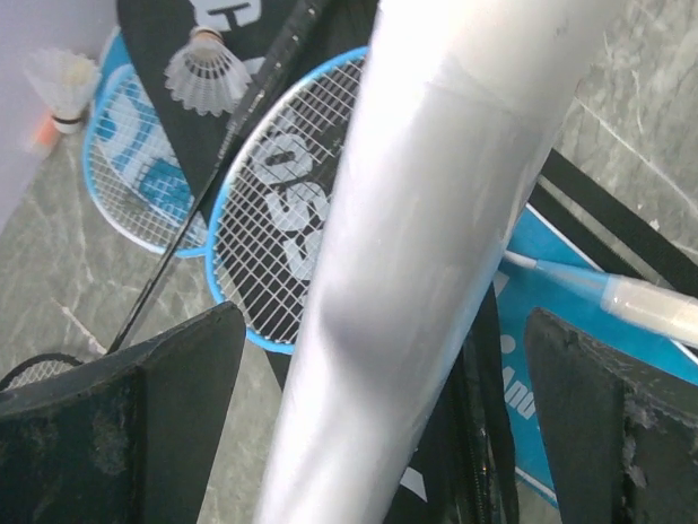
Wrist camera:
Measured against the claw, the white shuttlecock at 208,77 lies left.
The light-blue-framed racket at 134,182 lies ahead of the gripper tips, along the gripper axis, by 25.2 centimeters.
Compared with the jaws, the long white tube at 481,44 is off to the right.
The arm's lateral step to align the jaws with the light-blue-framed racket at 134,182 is 24.3 centimeters left.
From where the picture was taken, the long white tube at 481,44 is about 12.1 centimeters away.
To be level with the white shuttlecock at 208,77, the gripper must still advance 29.1 centimeters.
